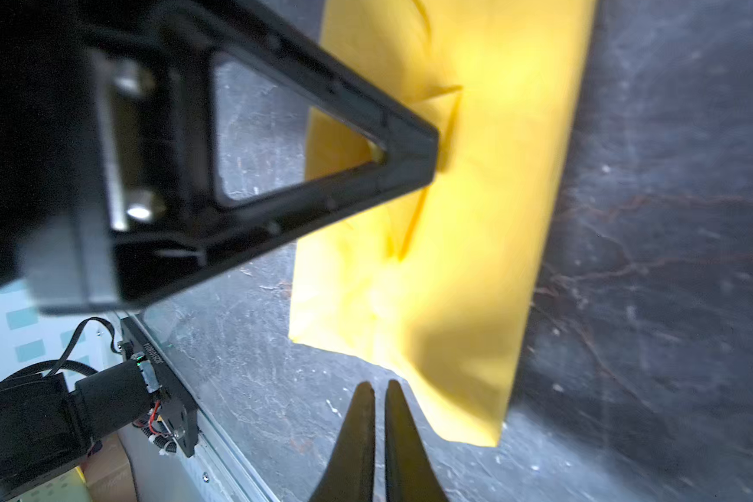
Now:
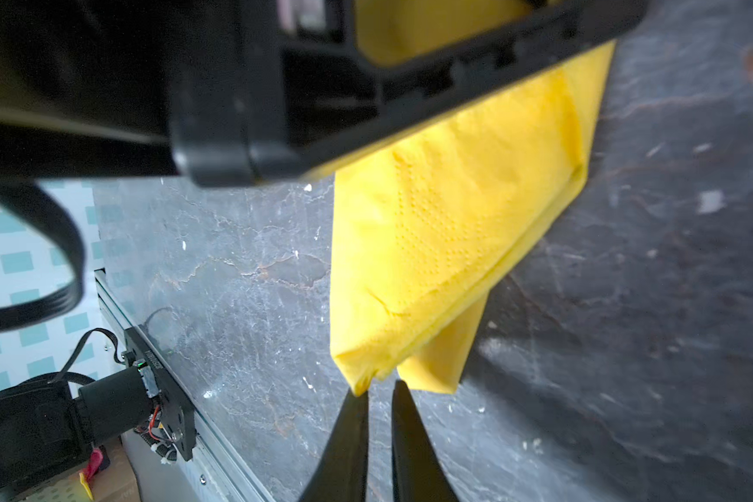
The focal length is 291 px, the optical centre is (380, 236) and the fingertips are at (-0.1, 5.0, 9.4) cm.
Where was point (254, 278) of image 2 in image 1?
[275, 293]
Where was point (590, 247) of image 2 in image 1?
[687, 329]
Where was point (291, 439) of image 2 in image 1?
[308, 456]
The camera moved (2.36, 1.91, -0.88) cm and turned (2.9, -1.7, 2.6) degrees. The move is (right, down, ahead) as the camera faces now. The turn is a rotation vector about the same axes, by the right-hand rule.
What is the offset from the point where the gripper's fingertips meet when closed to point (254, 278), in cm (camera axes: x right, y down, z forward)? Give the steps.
Same point in image 1: (275, 293)
Lens distortion: small
Corrected for the turn = (275, 293) rotated by (-2.9, 1.7, -2.6) degrees = (287, 312)
Parallax in y = 312 - 278 = 34 px
Pixels from centre = 312 - 236 = 76 px
Depth = (focal length * move down - pixels from centre * move ahead) / parallax = (291 * 1.91 - 76 * (-0.88)) / 34 = (555.81 - (-66.88)) / 34 = 622.69 / 34 = 18.3 cm
Right of the camera = (x - centre x) * depth / focal length = (254 - 380) * 18.3 / 291 = -7.9 cm
Down from the camera = (y - centre y) * depth / focal length = (278 - 236) * 18.3 / 291 = 2.6 cm
Offset = (right, down, depth) - fingertips = (-7.9, 2.6, 18.3) - (-0.1, 5.0, 9.4) = (-7.8, -2.4, 8.9) cm
Would closing now pinch that exact spot? no
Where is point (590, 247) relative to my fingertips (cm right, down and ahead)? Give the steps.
Same point in image 1: (687, 329)
Lens distortion: small
Corrected for the turn = (687, 329) rotated by (-2.9, 1.7, -2.6) degrees = (716, 334)
Parallax in x = 716 - 590 = 126 px
Pixels from centre = 716 - 380 = 336 px
Depth = (focal length * move right - pixels from centre * move ahead) / parallax = (291 * 2.36 - 336 * (-0.88)) / 126 = (686.76 - (-295.68)) / 126 = 982.44 / 126 = 7.8 cm
Right of the camera = (x - centre x) * depth / focal length = (590 - 380) * 7.8 / 291 = 5.6 cm
Down from the camera = (y - centre y) * depth / focal length = (247 - 236) * 7.8 / 291 = 0.3 cm
Offset = (right, down, depth) - fingertips = (5.6, 0.3, 7.8) - (-0.1, 5.0, 9.4) = (5.7, -4.7, -1.6) cm
Would closing now pinch that exact spot? no
